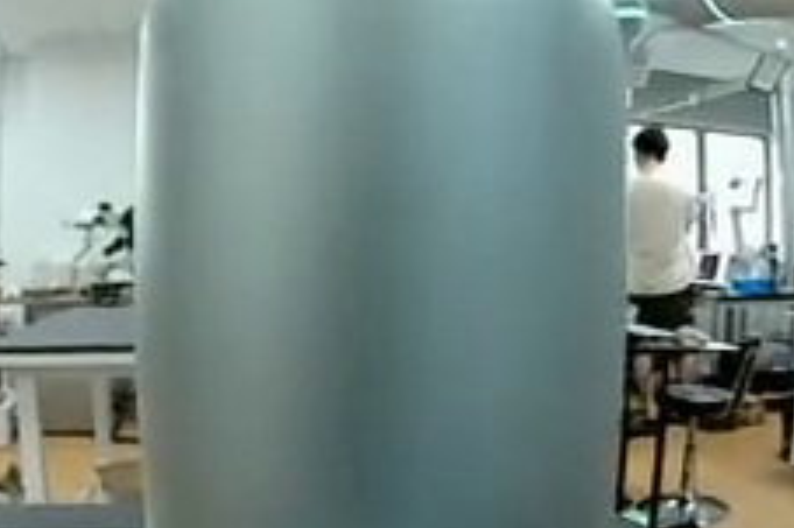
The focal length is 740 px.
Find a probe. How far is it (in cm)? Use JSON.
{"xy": [383, 368], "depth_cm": 6.8}
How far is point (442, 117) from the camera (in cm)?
6.8
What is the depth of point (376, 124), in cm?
6.7
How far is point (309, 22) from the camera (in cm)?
6.7
